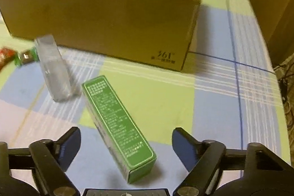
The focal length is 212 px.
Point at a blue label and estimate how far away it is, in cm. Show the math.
Position in the image: (56, 69)
Edge pixels: (42, 75), (66, 62)
Size in the image = √((66 − 42)² + (75 − 62)²) = 27 px
Physical size ≈ 3.5 cm
Depth = focal length × physical size / size in the image = 212 × 3.5 / 27 = 27.5 cm
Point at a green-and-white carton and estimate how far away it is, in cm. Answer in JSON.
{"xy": [120, 128], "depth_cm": 20.8}
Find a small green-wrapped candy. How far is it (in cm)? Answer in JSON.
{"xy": [26, 57], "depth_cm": 33.0}
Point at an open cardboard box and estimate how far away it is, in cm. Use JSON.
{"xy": [98, 18], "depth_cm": 28.7}
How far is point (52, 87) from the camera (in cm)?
27.4
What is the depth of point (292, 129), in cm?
60.1
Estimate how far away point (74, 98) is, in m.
0.297
